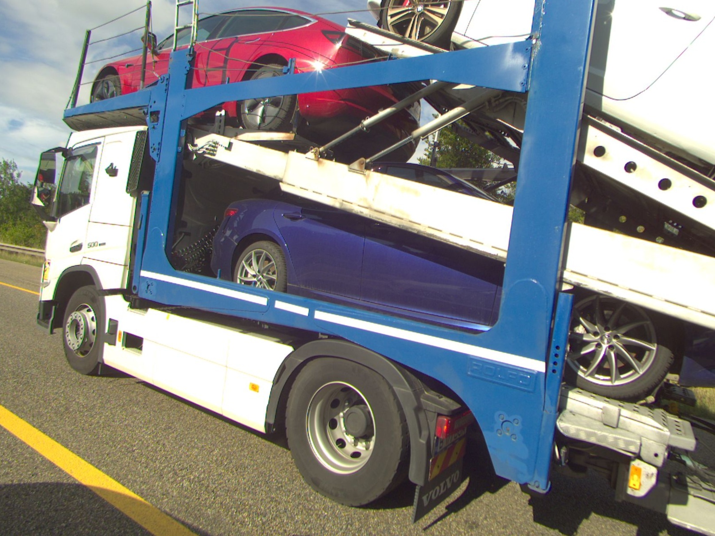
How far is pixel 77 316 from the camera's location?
530 centimetres

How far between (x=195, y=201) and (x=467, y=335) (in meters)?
3.49

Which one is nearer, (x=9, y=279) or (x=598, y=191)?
(x=598, y=191)

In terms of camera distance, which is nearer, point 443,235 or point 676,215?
point 443,235

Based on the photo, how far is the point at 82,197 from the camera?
5.73 m

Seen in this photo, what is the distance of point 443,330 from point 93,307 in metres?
4.31

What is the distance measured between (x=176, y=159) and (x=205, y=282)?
136cm

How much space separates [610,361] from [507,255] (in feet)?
2.62

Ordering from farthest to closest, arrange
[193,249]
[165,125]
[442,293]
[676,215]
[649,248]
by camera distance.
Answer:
[193,249], [165,125], [676,215], [442,293], [649,248]

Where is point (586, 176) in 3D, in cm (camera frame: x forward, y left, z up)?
(217, -116, 44)

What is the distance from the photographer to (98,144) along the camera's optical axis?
534cm

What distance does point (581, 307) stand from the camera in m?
2.16

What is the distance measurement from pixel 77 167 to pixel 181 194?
7.36 feet

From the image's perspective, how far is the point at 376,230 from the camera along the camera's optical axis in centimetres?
327

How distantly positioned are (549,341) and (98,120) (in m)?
5.56

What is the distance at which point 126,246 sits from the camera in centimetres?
471

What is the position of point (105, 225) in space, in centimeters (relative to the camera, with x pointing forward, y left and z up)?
(495, 270, 43)

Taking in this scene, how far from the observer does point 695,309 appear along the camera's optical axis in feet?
6.44

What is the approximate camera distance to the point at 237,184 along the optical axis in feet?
18.2

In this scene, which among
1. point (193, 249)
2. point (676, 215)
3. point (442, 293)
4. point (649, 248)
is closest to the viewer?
point (649, 248)

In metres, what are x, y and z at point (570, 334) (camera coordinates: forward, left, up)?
(2.17, -1.09, -0.33)

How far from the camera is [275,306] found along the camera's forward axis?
3437 mm

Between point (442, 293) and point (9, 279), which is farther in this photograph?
point (9, 279)
